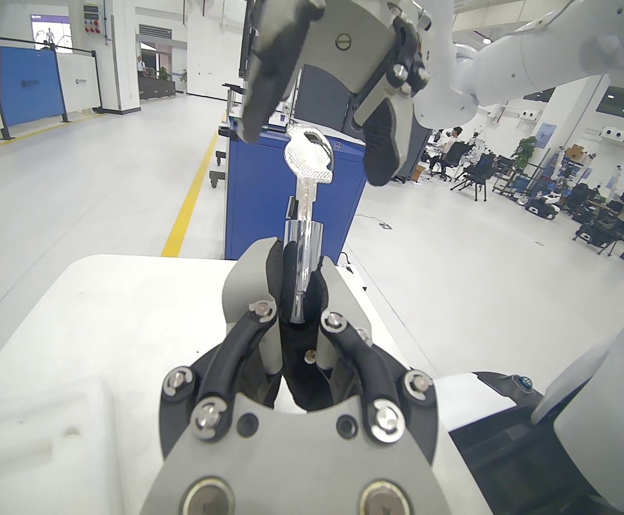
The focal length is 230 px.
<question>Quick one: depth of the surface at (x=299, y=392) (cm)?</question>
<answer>11 centimeters</answer>
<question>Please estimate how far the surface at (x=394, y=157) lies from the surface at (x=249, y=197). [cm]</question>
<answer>91 centimeters</answer>
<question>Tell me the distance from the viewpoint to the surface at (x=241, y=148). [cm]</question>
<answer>88 centimeters</answer>
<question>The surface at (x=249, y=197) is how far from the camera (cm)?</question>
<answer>99 centimeters</answer>
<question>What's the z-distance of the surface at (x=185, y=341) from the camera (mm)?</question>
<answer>349 millimeters</answer>
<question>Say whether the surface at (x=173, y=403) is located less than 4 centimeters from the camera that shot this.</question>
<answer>nope</answer>
